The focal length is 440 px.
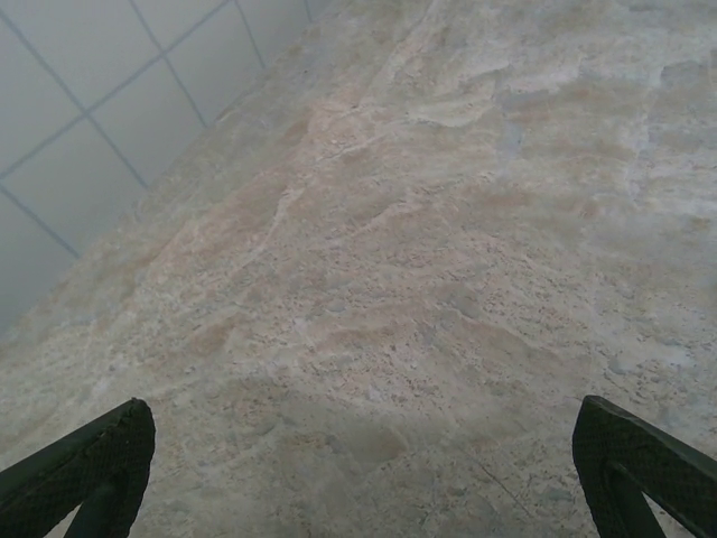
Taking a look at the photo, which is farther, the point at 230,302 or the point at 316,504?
the point at 230,302

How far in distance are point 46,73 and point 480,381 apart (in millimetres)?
270

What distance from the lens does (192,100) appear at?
1.043 ft

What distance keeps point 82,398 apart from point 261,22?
320 mm

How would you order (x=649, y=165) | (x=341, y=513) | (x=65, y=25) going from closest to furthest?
(x=341, y=513), (x=649, y=165), (x=65, y=25)

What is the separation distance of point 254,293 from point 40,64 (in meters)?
0.184

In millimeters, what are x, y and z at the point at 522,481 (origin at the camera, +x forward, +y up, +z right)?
(114, -55, 43)

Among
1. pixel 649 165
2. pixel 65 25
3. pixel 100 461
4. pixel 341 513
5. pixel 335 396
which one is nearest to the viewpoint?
pixel 100 461

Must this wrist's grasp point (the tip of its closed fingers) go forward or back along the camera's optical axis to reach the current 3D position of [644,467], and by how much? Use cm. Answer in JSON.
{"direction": "back", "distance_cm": 2.4}

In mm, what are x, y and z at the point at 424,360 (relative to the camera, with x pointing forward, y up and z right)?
(141, -29, 22)

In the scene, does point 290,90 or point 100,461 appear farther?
point 290,90

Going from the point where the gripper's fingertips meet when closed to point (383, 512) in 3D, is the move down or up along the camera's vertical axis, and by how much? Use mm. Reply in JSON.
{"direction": "down", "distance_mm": 32}

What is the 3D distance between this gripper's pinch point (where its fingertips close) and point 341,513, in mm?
42

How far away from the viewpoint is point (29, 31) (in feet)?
0.741

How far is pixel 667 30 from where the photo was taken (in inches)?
8.45

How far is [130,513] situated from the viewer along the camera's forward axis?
87mm

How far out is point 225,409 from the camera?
0.148 m

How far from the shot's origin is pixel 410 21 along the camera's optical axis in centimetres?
28.7

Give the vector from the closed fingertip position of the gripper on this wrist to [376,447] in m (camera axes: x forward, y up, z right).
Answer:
(0.033, -0.019, 0.004)

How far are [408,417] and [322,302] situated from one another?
0.179ft

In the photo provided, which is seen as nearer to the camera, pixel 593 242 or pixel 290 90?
pixel 593 242

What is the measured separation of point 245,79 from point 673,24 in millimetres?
287

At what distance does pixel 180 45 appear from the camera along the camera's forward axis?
30.0cm

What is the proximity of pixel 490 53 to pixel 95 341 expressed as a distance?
243 millimetres

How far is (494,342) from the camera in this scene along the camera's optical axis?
0.139 meters

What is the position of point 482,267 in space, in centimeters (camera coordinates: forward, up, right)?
(15.7, 0.1, 4.5)

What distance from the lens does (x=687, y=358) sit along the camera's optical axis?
0.122 metres
